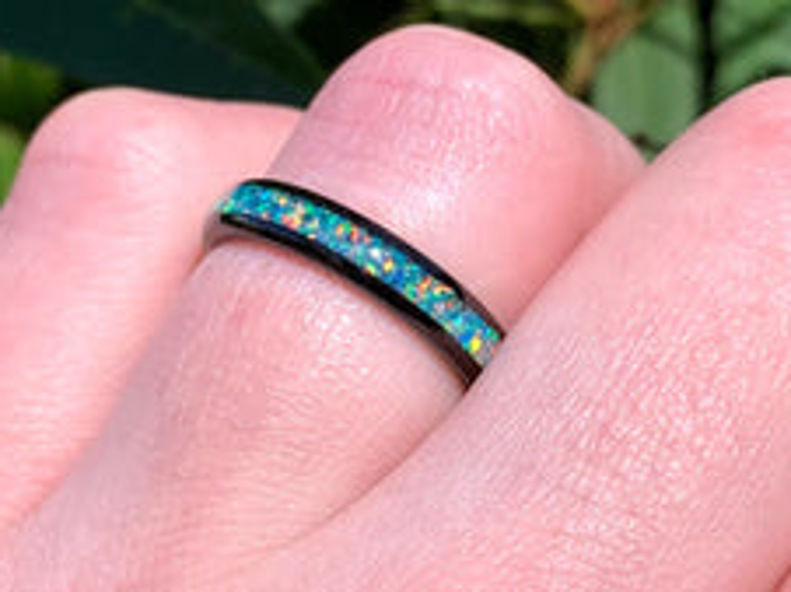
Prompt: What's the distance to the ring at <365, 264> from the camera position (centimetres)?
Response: I'd estimate 18.0 cm.

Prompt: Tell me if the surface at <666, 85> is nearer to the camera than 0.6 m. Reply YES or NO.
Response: YES

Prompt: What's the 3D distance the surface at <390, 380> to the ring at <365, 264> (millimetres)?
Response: About 7 mm apart.

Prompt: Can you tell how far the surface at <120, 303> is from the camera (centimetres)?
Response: Estimated at 19.7 cm.

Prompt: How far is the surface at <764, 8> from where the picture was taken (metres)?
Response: Roughly 0.259 m from the viewpoint.

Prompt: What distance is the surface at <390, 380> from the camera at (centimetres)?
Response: Around 18.1 cm.

